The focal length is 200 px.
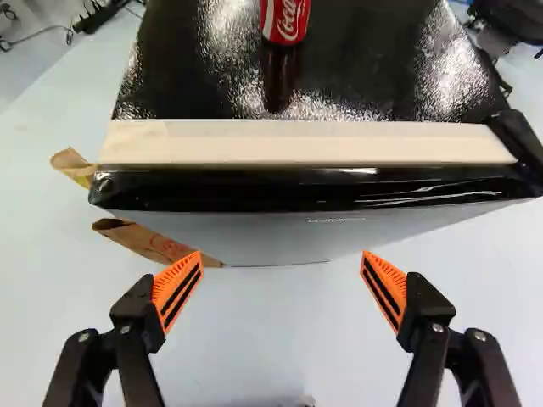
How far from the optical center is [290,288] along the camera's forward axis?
2.997 ft

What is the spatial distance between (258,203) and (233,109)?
0.334 feet

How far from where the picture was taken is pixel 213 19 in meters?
0.25

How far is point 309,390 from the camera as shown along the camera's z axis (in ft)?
2.59

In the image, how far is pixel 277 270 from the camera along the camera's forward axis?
937 mm

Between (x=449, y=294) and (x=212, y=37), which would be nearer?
(x=212, y=37)

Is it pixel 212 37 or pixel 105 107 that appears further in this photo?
pixel 105 107

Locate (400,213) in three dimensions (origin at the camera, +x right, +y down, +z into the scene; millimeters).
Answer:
(139, 1, 232)

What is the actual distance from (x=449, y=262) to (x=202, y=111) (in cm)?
127.9

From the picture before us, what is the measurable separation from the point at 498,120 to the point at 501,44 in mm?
1880

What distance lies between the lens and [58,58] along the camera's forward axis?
125.0 centimetres

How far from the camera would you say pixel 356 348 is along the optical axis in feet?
2.79

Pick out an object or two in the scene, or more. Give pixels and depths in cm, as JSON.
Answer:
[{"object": "red metal can", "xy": [286, 19], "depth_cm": 22.2}]

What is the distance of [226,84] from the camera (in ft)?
0.72

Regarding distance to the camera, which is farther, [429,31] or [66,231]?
[66,231]

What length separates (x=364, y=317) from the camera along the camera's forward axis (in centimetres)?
89.3

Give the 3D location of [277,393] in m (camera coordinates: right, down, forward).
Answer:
(-0.011, 0.708, 0.780)

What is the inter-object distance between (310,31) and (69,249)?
1243mm
